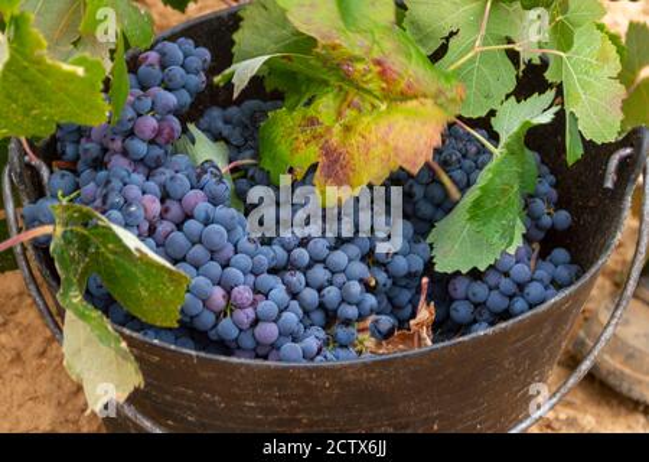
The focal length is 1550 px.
Depth of the dark grape pile at pixel [279, 269] from the viewer?
=> 975 millimeters.
What is the distance between the vine stem at pixel [479, 137] and the dark grape pile at pixel [279, 269], measured point to point?
=> 157 millimeters.
distance camera the vine stem at pixel [479, 137]
=> 1004 millimeters.
